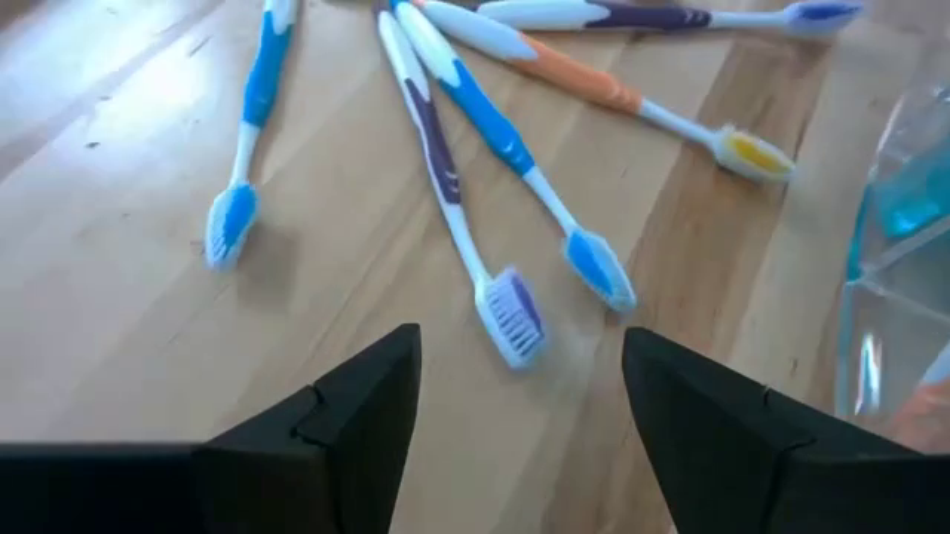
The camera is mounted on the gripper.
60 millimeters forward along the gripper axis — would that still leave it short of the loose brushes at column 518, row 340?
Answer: no
